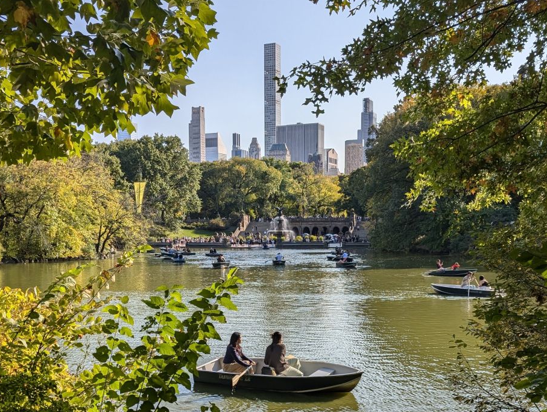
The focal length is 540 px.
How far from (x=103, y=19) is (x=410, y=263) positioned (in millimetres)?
36109

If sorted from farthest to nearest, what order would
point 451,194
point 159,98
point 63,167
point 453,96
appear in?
point 63,167 > point 451,194 > point 453,96 > point 159,98

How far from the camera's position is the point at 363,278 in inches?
1182

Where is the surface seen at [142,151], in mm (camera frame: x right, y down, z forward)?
(-17763, -7453, 74161)

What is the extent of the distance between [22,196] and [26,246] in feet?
10.9

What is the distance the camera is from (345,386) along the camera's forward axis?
10.9 metres

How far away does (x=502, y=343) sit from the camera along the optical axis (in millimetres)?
5187

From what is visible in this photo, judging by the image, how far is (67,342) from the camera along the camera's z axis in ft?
15.5

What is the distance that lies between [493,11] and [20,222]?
37.3 m

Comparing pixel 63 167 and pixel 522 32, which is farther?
pixel 63 167

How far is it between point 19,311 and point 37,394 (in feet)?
7.15

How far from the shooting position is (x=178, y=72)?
3.85 meters

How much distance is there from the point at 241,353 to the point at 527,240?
7.97 metres

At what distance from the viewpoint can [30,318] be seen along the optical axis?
181 inches

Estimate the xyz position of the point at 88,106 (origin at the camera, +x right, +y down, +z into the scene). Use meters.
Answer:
(-1.35, -0.73, 4.01)

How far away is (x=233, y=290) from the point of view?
3.33 metres

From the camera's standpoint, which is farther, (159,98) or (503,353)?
(503,353)

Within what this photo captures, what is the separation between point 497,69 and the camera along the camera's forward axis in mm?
6035

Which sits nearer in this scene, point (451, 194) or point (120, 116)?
point (120, 116)

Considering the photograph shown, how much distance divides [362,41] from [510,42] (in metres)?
1.81

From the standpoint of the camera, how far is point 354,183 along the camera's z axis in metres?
55.4

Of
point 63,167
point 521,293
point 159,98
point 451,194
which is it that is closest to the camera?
point 159,98

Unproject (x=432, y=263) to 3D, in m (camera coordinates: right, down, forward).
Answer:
(10.93, 3.96, 37.26)
